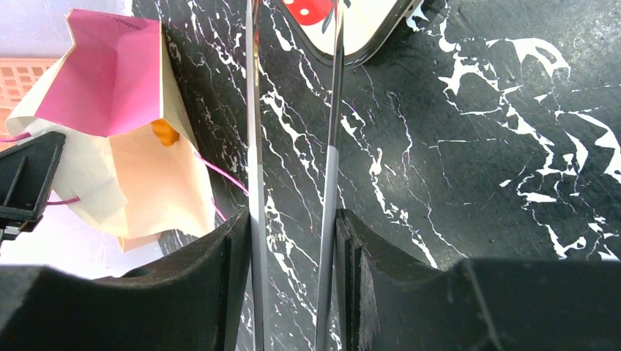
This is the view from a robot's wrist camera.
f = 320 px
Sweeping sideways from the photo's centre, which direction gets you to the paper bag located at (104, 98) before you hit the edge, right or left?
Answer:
Left.
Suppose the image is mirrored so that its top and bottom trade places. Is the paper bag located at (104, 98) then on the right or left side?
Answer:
Left.
